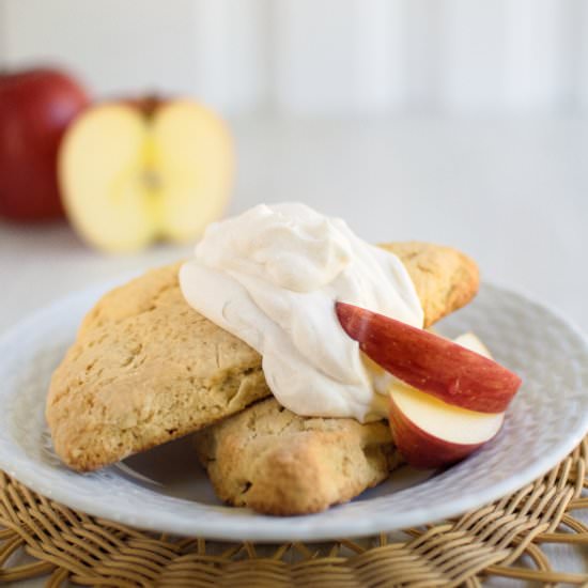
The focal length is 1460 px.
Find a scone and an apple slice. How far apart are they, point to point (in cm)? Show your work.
Scone: at (184, 361), depth: about 47.9 cm
Apple slice: at (430, 360), depth: about 47.0 cm
Gap in the image plane: about 8.0 cm
Depth gap = 47.9 - 47.0 = 0.9 cm
Distance = sqrt(gap in the image plane^2 + depth gap^2) = sqrt(8.0^2 + 0.9^2) = 8.1 cm
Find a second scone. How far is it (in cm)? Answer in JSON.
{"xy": [293, 460], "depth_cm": 44.3}
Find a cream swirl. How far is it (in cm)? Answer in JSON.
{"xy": [297, 302], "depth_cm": 47.6}
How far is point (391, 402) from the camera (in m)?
0.47
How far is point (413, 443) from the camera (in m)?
0.47
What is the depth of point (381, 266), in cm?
50.6
